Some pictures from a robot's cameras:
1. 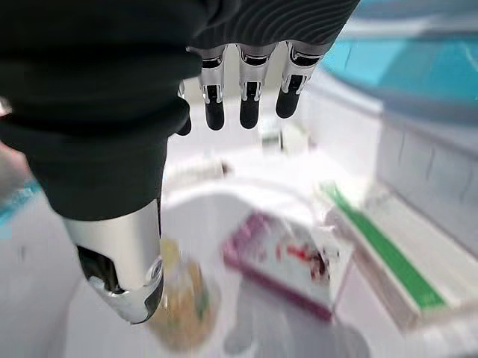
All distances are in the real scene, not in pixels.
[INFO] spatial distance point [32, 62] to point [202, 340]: 213 millimeters
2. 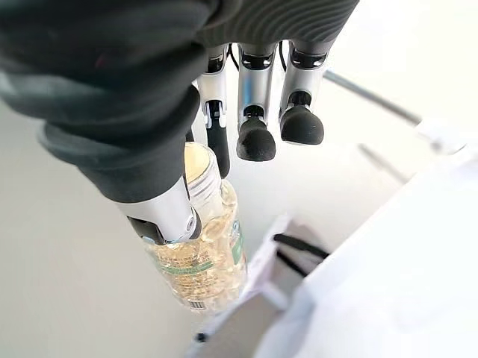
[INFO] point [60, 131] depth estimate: 40 millimeters
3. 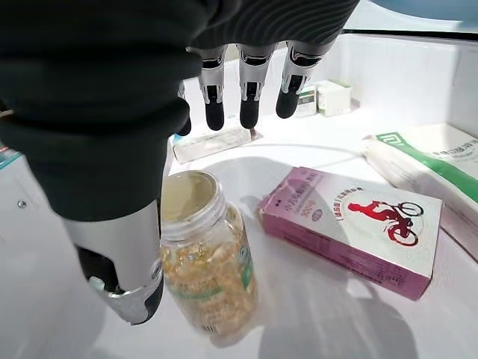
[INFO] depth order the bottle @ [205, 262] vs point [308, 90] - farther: point [308, 90]
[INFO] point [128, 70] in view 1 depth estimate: 42 millimeters
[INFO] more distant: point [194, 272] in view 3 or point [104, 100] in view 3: point [194, 272] in view 3
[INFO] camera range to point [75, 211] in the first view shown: 58 millimeters
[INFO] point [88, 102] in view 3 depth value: 42 millimeters
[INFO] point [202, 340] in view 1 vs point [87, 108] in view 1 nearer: point [87, 108] in view 1
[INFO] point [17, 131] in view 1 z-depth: 45 millimeters
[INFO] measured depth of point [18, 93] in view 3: 39 millimeters
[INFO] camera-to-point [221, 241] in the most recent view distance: 110 millimeters
